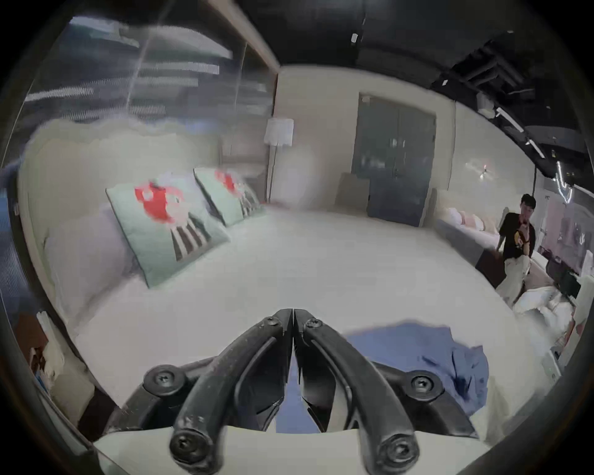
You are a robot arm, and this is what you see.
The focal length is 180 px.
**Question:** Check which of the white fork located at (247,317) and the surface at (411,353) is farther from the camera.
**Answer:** Not in the image.

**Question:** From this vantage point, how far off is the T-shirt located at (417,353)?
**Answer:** About 0.290 metres.

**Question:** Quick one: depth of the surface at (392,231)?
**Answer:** About 1.142 metres.

